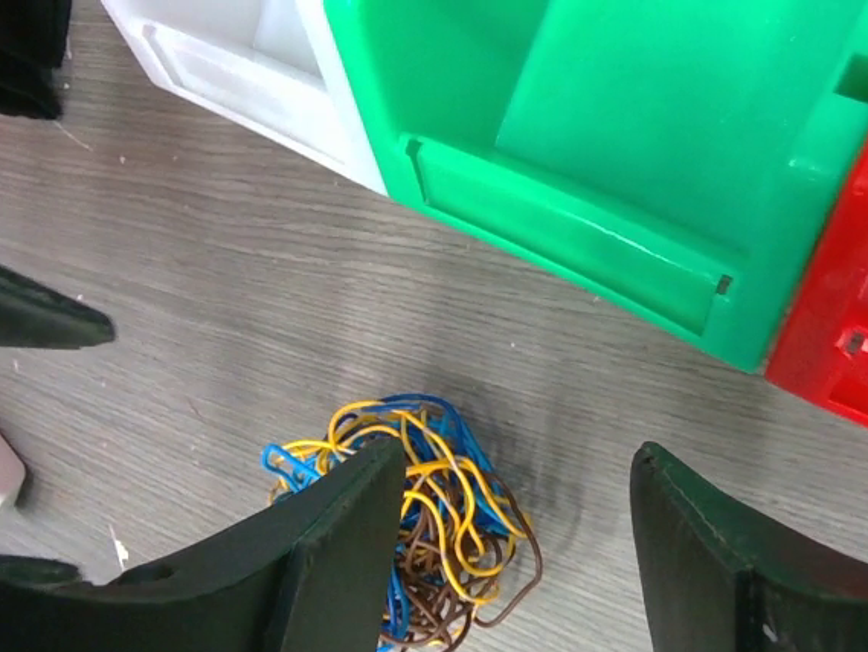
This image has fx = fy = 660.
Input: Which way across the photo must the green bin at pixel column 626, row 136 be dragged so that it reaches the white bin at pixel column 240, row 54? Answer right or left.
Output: Left
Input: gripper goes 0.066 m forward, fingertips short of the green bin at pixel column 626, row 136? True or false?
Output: True
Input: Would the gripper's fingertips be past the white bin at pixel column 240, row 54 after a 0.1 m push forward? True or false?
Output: False
